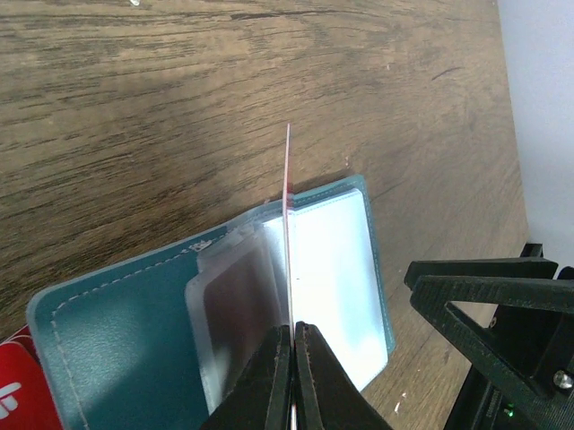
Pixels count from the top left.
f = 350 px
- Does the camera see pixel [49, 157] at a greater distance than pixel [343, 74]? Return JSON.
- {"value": false}
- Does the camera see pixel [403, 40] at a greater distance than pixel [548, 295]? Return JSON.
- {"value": true}
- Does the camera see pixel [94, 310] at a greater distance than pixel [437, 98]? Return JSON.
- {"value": false}
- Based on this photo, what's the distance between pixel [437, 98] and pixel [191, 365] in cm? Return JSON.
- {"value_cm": 27.1}
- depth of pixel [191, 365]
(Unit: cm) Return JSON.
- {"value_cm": 8.9}
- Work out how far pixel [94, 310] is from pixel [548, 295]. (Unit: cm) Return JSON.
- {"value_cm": 15.7}
